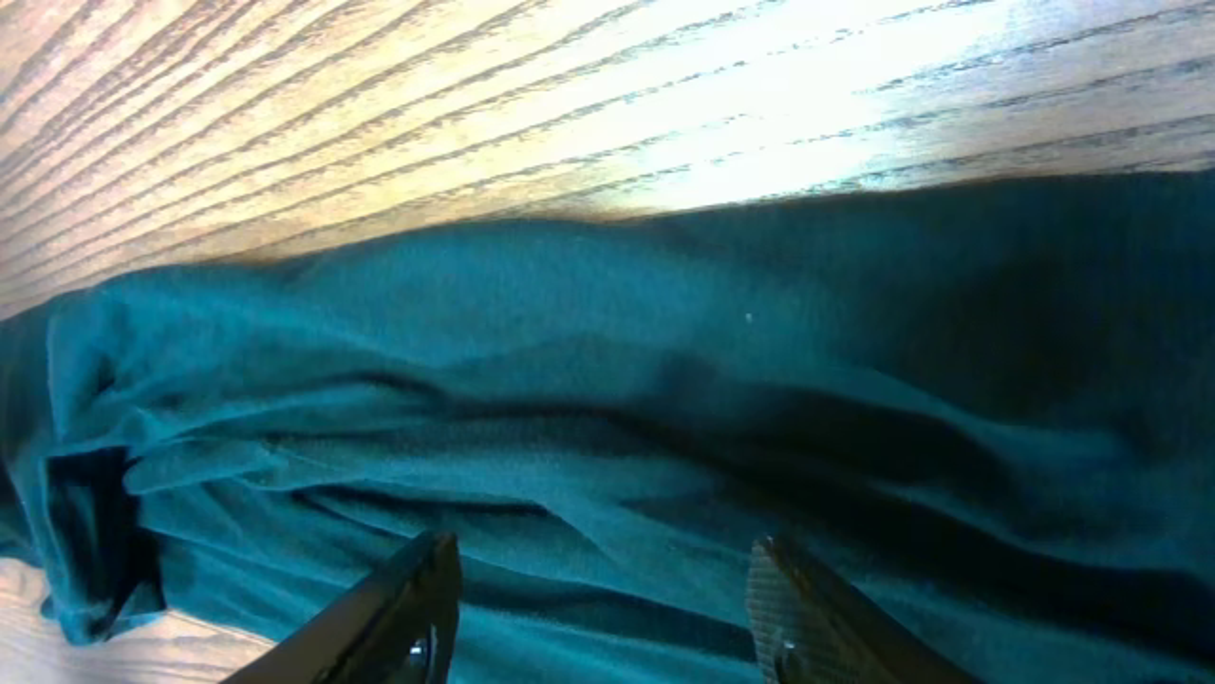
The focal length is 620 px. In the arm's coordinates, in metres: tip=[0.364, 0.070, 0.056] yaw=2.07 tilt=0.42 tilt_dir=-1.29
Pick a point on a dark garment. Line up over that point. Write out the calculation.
Dark garment: pixel (897, 373)
Spot straight below the gripper: (702, 413)
Offset right in the image ≈ 0.039 m
Offset up in the image ≈ 0.017 m
Image right, in the arm's axes = (cos(yaw), sin(yaw)) = (cos(2.07), sin(2.07)) = (-0.479, 0.878)
Image up, in the arm's axes = (-sin(yaw), cos(yaw)) = (-0.878, -0.479)
Move = offset right * image right + offset up * image up = 0.039 * (-0.479, 0.878) + 0.017 * (-0.878, -0.479) = (-0.034, 0.026) m
Goal = tip + move = (0.364, 0.070) + (-0.034, 0.026) = (0.330, 0.096) m
Distance to move = sqrt((-0.034)^2 + 0.026^2) = 0.043 m
Already lined up (within 0.02 m)? 0.043 >= 0.02, so no
